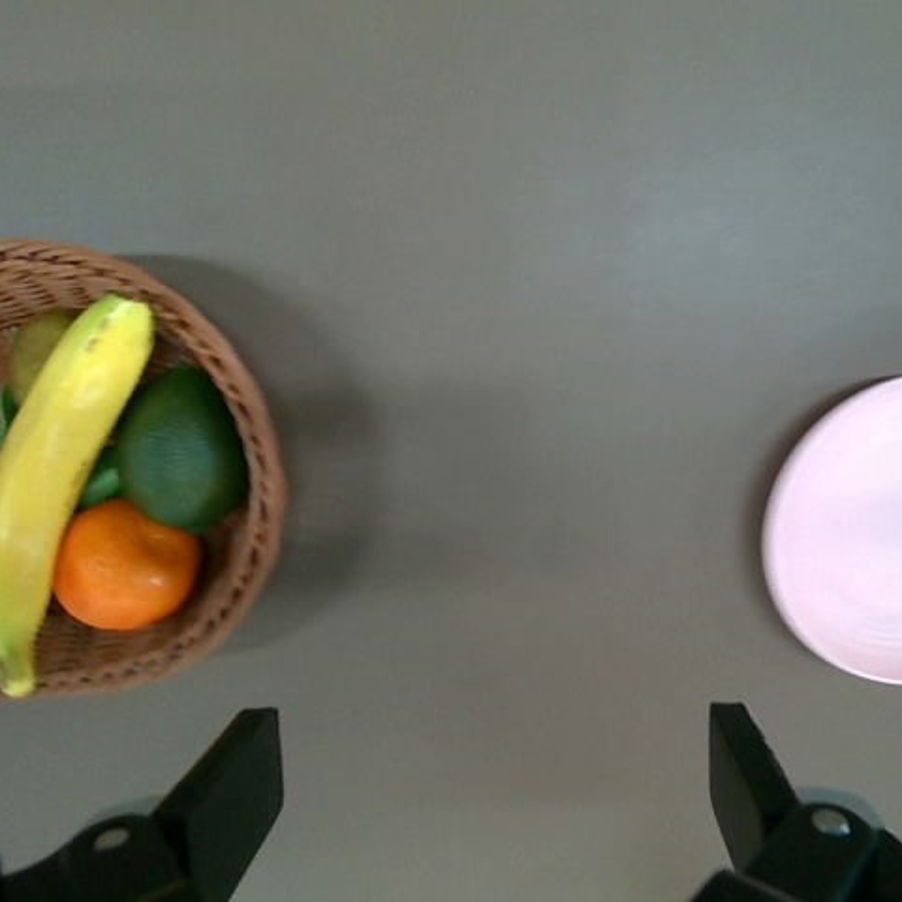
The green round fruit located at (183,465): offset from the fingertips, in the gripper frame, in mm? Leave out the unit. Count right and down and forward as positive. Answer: [-175, -29, 220]
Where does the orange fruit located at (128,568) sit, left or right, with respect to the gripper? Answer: left
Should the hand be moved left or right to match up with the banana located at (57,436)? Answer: left
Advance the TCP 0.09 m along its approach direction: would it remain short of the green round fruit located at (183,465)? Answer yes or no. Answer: Yes
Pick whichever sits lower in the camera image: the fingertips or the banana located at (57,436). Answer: The fingertips
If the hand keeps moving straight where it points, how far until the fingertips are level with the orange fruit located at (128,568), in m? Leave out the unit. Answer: 0.225
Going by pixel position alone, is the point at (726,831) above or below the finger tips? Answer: Below
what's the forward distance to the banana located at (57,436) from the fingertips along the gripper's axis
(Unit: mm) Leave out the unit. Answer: 205
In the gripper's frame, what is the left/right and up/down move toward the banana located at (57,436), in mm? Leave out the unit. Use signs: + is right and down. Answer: [-230, -45]
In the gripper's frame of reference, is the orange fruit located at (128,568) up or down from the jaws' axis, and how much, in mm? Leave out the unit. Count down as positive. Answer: 28
